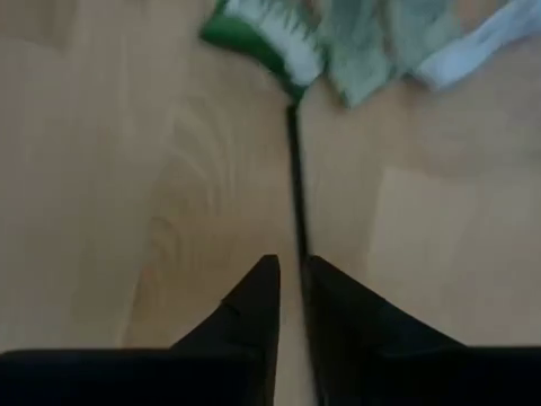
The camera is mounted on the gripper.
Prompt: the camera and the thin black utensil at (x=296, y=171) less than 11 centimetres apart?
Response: Nope

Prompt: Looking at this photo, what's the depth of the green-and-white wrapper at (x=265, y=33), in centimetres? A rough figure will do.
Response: 13

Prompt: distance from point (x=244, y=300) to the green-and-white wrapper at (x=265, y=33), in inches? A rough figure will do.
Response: 4

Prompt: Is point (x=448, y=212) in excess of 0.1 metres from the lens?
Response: Yep

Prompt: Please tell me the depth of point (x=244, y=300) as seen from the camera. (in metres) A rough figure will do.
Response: 0.07

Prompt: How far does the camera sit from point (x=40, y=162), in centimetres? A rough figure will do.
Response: 12

